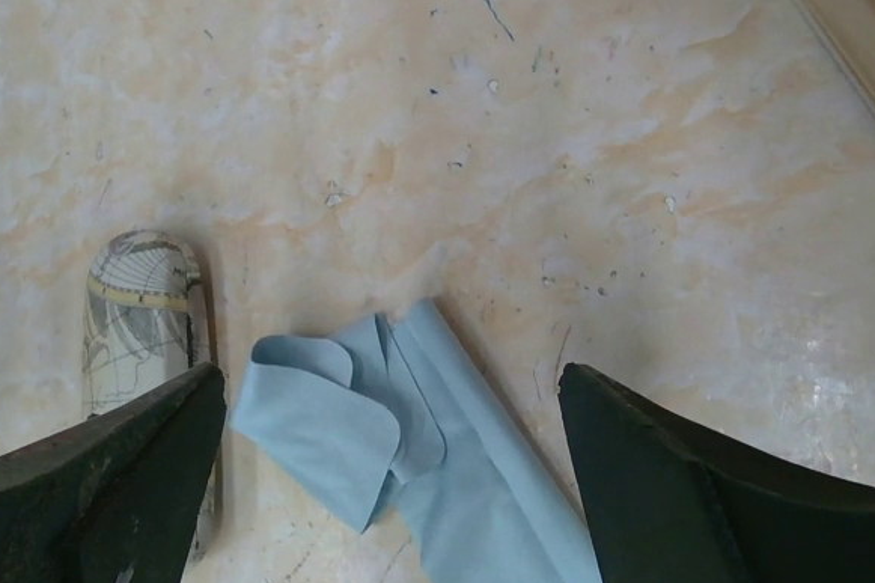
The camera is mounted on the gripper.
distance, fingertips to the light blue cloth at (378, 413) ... 9 cm
